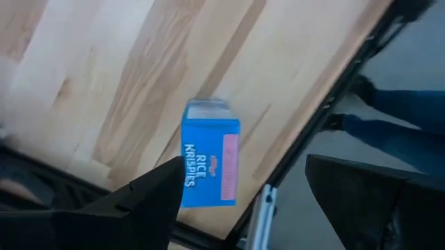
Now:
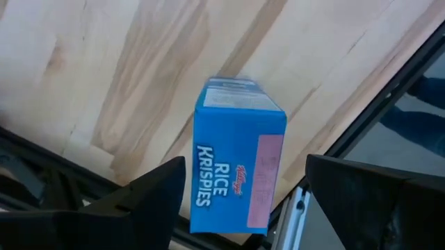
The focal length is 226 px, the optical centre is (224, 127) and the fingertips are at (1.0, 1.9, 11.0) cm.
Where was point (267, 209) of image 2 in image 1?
[233, 185]
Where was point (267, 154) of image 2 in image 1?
[230, 147]
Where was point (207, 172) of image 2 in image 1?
[191, 161]
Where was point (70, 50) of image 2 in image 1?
[76, 83]
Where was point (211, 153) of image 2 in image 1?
[194, 148]
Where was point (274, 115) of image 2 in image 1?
[233, 122]
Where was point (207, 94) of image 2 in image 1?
[189, 111]
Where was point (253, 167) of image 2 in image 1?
[221, 156]
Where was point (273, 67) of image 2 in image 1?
[237, 90]
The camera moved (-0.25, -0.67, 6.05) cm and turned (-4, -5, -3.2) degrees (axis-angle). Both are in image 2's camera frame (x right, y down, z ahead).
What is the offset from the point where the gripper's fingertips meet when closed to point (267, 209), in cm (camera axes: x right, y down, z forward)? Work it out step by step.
Same point in image 1: (233, 185)
Lens distortion: small
With the camera's turn undone = (233, 185) rotated by (4, 5, 3.2) degrees = (250, 170)
Disparity in y = 170 - 209 = -39 px
Pixels from centre = 170 - 127 = 43 px
Depth = (focal length * move down - pixels from centre * move ahead) / disparity = (226 * (-0.67) - 43 * 6.05) / (-39) = (-151.42 - 260.15) / (-39) = -411.57 / (-39) = 10.6 cm
Right of the camera = (x - centre x) * depth / focal length = (267 - 224) * 10.6 / 226 = 2.0 cm
Down from the camera = (y - centre y) * depth / focal length = (209 - 127) * 10.6 / 226 = 3.8 cm
Offset = (right, down, depth) - fingertips = (2.0, 3.8, 10.6) - (1.0, 1.9, 11.0) = (1.0, 1.9, -0.4) cm
Between the fingers? maybe
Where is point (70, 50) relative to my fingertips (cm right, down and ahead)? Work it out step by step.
Same point in image 1: (76, 83)
Lens distortion: small
With the camera's turn undone = (76, 83) rotated by (4, 5, 3.2) degrees = (103, 62)
Disparity in x = 103 - 70 = 33 px
Pixels from centre = 103 - 224 = -121 px
Depth = (focal length * move right - pixels from centre * move ahead) / disparity = (226 * (-0.25) - (-121) * 6.05) / 33 = (-56.5 - (-732.05)) / 33 = 675.55 / 33 = 20.5 cm
Right of the camera ~ -14.2 cm
Down from the camera ~ -7.1 cm
Offset = (right, down, depth) - fingertips = (-14.2, -7.1, 20.5) - (1.0, 1.9, 11.0) = (-15.2, -9.0, 9.5) cm
Between the fingers? no
